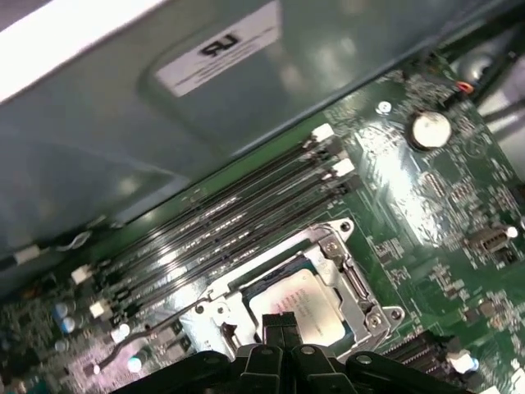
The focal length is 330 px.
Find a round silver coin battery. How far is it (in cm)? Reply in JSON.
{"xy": [431, 126], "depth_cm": 17.4}
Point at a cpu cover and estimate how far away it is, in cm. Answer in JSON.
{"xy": [354, 281], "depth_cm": 17.4}
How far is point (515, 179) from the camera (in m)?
0.18
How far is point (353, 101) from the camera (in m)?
0.18
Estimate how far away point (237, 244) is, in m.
0.18
